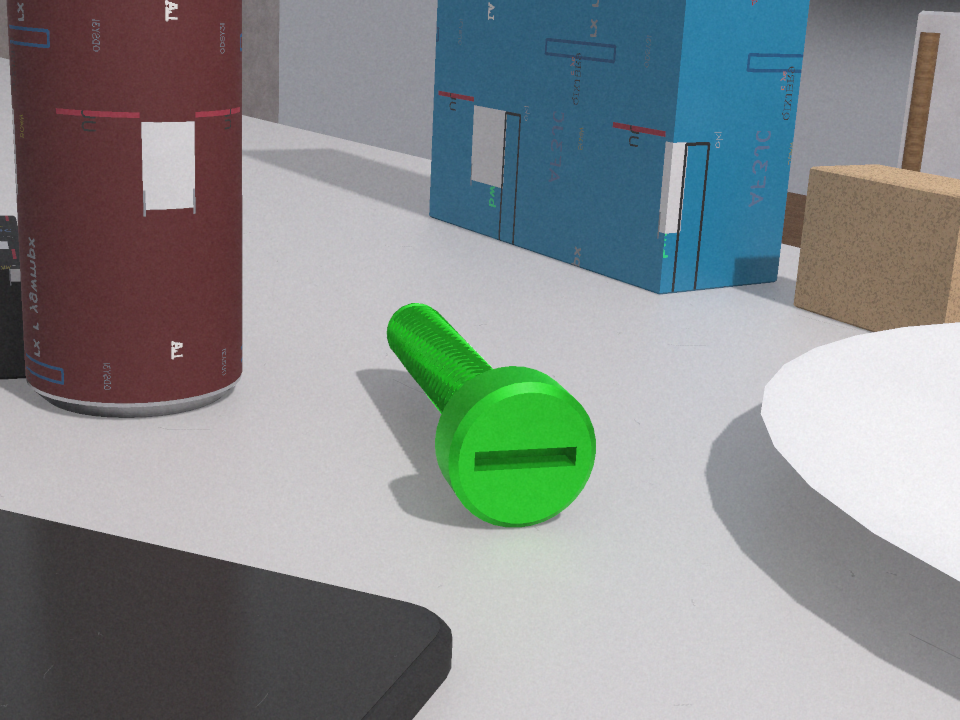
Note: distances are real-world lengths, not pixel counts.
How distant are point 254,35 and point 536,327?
468.6 cm

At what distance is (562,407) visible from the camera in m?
0.249

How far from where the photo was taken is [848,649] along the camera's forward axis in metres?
0.214

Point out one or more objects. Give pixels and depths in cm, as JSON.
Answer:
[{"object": "bolt", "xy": [496, 424], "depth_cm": 24.6}]

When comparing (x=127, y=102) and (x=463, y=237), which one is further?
(x=463, y=237)

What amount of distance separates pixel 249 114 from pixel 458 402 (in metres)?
4.818

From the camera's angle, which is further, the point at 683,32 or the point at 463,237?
the point at 463,237

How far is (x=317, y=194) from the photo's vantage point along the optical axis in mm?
640

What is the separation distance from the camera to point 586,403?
33.5 centimetres

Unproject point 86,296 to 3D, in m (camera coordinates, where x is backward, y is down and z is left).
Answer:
(-0.294, -0.015, 0.090)

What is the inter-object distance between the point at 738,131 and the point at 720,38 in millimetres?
35

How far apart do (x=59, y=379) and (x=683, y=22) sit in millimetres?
245

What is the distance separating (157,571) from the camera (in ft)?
0.690

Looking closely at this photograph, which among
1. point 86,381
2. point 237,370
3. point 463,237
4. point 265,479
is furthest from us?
point 463,237

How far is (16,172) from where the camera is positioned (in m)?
0.300

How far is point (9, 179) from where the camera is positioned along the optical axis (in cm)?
63.7

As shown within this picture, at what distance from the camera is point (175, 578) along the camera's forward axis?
0.208 meters

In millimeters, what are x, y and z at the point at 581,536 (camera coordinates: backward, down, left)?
(-253, 35, -20)
